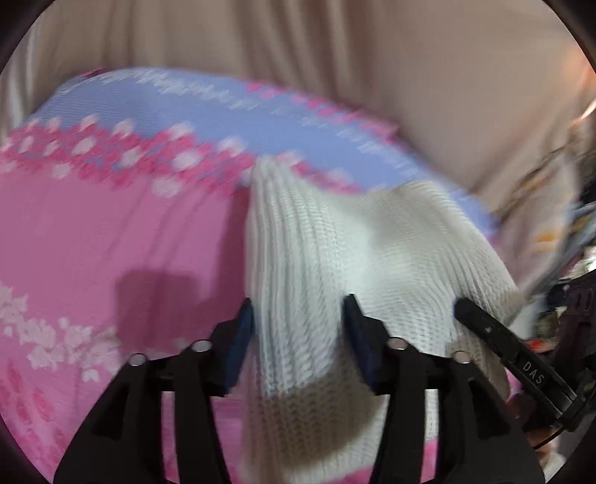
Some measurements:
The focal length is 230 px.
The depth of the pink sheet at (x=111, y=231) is 6.5 inches.
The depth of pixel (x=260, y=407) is 3.3 inches.
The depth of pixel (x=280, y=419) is 3.1 inches.
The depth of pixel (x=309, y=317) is 4.1 inches.
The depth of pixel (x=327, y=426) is 3.1 inches.
